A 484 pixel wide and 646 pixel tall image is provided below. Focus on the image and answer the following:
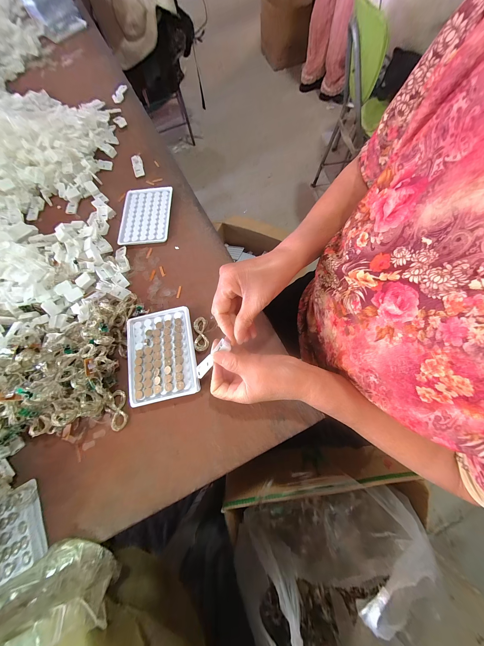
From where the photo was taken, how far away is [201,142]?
151.4 cm

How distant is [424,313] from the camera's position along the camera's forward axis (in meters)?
0.168

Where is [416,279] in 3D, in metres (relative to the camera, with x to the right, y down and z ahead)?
(0.132, -0.033, 0.159)

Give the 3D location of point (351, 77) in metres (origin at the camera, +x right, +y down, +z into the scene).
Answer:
(0.405, -0.909, 0.779)

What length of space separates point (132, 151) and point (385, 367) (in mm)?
647

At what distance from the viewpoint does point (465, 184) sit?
0.137 m

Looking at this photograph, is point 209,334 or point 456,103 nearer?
point 456,103

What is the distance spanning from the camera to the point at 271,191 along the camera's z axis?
55.64 inches

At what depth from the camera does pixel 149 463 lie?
11.01 inches

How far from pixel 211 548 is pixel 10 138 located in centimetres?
104.3

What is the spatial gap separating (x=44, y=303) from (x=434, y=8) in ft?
5.054

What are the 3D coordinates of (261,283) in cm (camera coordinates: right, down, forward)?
(2.2, -4.4, 23.2)

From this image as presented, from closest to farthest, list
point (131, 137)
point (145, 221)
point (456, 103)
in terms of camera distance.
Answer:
point (456, 103) → point (145, 221) → point (131, 137)

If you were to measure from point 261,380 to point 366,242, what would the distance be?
0.179 m

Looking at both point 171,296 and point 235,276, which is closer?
point 235,276

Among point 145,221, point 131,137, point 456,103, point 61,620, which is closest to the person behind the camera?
point 456,103

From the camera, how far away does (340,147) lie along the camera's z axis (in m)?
1.388

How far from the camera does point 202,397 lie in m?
0.296

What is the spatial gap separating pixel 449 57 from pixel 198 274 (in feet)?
1.083

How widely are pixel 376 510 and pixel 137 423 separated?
50.7 cm

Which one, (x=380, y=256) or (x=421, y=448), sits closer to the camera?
(x=380, y=256)

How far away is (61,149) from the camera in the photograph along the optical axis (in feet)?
1.418

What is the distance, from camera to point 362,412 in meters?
0.239
